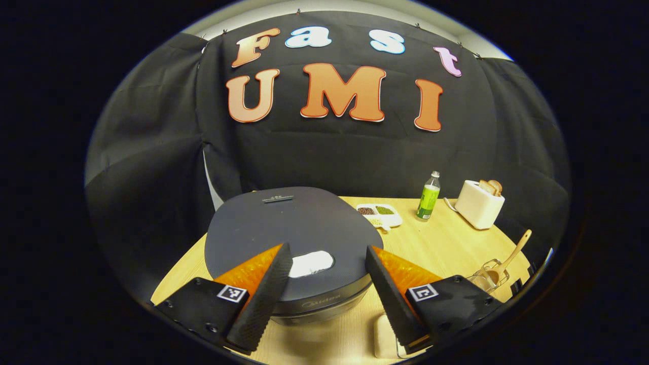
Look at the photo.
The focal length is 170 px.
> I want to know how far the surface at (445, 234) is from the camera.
41.8cm
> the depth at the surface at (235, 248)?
14.3cm
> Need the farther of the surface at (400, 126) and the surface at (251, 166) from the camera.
the surface at (251, 166)
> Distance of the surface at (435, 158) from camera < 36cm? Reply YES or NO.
NO
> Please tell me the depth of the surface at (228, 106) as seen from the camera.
65.8cm
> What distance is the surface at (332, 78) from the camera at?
56.1cm
